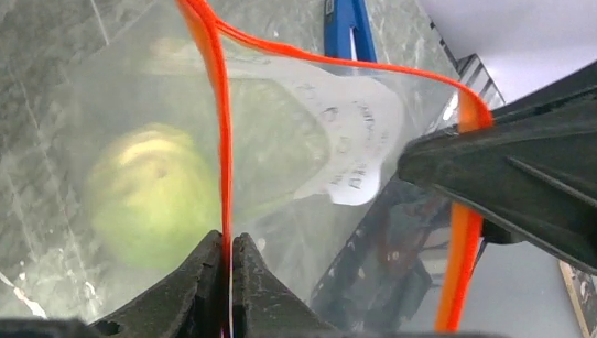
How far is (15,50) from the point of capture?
329mm

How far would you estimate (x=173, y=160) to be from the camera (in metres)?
0.394

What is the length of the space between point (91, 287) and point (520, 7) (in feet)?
2.099

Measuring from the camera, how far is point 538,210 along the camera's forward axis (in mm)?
180

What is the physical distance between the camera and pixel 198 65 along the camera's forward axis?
42.9cm

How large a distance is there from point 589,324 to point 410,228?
18.47 inches

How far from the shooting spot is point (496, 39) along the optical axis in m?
0.719

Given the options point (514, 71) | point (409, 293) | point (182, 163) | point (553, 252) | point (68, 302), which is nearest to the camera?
point (553, 252)

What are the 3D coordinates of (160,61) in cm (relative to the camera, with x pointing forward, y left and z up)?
(40.5, 12.0, 9.4)

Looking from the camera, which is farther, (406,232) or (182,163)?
(406,232)

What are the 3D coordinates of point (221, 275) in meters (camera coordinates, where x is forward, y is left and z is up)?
(0.112, 0.018, -0.026)

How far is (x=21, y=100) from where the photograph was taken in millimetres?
325

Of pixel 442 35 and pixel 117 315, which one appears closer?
pixel 117 315

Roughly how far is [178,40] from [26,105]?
147 mm

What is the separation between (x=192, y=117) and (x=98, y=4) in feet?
0.391

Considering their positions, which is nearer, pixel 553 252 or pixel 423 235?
pixel 553 252

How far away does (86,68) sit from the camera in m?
0.361

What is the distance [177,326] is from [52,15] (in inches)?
14.02

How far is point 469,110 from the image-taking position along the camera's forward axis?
0.173 meters

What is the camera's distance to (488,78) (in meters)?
0.761

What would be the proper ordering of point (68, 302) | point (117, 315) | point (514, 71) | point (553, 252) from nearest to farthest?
point (117, 315) < point (553, 252) < point (68, 302) < point (514, 71)

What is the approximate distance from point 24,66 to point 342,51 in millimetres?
315

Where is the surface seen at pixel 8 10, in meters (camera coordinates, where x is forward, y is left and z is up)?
(0.330, 0.213, 0.117)
